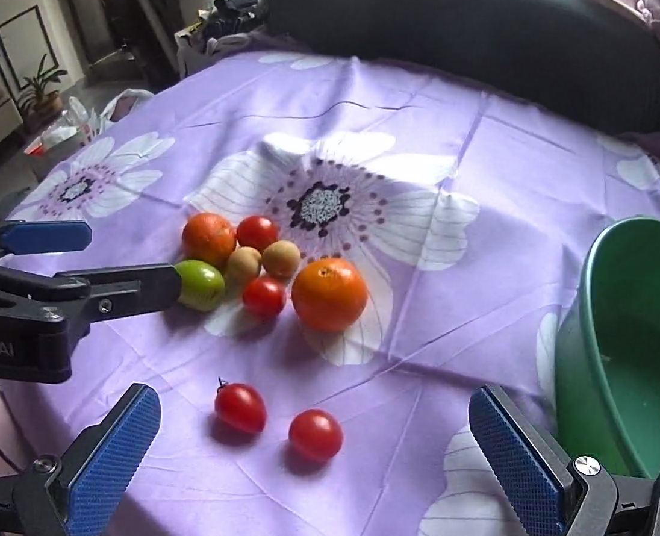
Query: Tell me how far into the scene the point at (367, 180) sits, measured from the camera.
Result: 292 mm
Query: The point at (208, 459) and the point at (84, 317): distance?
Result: 117 mm
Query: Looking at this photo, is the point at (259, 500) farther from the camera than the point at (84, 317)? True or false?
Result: True
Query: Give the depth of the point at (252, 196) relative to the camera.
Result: 313 mm
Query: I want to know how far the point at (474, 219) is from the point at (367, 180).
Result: 91 mm
